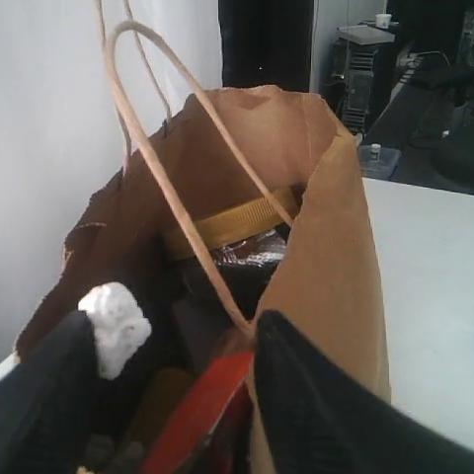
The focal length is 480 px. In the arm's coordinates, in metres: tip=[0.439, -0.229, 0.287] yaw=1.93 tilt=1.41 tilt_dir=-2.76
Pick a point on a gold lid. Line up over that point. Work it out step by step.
Gold lid: at (244, 220)
Spot straight below the gripper: (191, 436)
Error right in the image ~ 0.034 m
Error up in the image ~ 0.165 m
Image right, in the arm's axes = (cos(yaw), sin(yaw)) = (cos(1.93), sin(1.93)) = (-0.352, 0.936)
Image up, in the arm's axes = (-sin(yaw), cos(yaw)) = (-0.936, -0.352)
Move = error right * image right + error up * image up = 0.034 * (-0.352, 0.936) + 0.165 * (-0.936, -0.352) = (-0.166, -0.026) m
Goal = tip + move = (0.439, -0.229) + (-0.166, -0.026) = (0.273, -0.255) m
Distance to move = sqrt((-0.166)**2 + (-0.026)**2) = 0.168 m
Lined up before moving (within 0.02 m)? 0.168 >= 0.02, so no
